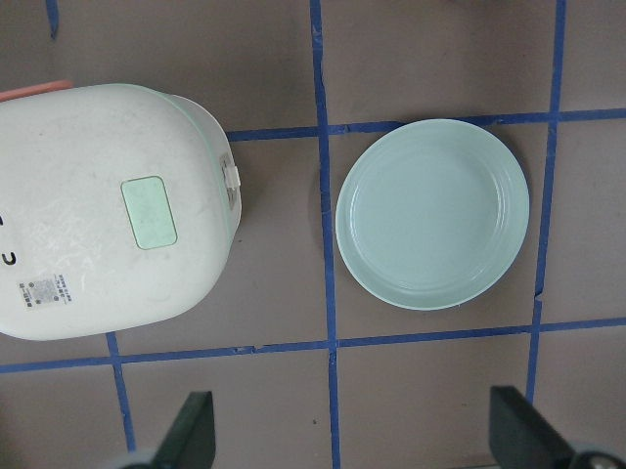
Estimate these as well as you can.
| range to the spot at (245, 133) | 45 cm |
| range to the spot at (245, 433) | 55 cm |
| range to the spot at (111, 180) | 28 cm |
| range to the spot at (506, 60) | 45 cm |
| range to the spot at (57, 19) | 42 cm |
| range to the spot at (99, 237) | 29 cm |
